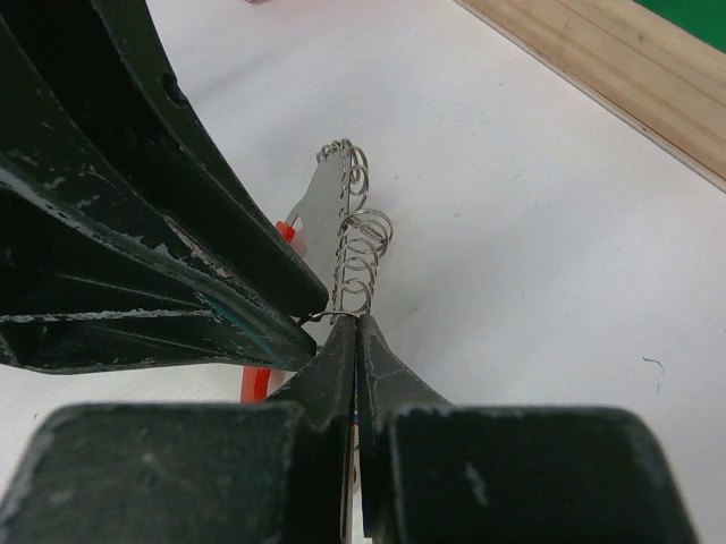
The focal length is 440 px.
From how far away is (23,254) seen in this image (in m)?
0.103

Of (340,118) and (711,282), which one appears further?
(340,118)

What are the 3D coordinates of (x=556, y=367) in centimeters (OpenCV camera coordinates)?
(9.5, 4.7, 21.7)

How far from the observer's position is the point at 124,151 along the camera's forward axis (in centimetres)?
10.8

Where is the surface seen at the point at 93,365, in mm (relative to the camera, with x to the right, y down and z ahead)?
(-76, 26, 123)

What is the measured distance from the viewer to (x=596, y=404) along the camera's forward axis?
0.210m

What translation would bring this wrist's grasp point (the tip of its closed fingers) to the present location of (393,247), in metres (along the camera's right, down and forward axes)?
(0.019, -0.031, 0.099)

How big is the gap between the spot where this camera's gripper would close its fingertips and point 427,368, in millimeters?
85

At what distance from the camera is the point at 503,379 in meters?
0.217

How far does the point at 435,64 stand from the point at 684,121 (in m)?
0.152

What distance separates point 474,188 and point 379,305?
91mm

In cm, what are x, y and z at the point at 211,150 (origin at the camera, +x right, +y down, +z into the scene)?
(-4.1, -3.3, 11.9)

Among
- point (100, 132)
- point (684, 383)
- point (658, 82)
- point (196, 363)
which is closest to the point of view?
point (100, 132)

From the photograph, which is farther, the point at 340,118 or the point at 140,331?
the point at 340,118

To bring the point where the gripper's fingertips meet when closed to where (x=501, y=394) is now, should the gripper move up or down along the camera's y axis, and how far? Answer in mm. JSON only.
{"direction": "down", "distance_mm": 42}

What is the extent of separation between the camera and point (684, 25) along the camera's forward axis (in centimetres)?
27.2

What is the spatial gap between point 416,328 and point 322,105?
0.529ft

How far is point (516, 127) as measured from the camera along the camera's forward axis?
0.274 meters

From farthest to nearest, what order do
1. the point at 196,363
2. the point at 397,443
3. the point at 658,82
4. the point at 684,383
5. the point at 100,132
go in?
the point at 658,82 > the point at 684,383 > the point at 196,363 > the point at 100,132 > the point at 397,443

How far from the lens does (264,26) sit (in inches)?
12.76

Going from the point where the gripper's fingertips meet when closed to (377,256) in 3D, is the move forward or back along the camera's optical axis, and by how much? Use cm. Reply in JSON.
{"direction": "forward", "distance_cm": 8.2}

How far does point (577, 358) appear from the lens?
218mm

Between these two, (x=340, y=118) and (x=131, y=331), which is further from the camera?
(x=340, y=118)

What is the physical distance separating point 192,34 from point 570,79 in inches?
10.59

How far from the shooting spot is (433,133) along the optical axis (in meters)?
0.277

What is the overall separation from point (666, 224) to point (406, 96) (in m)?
0.172

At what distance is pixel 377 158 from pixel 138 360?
0.189 meters
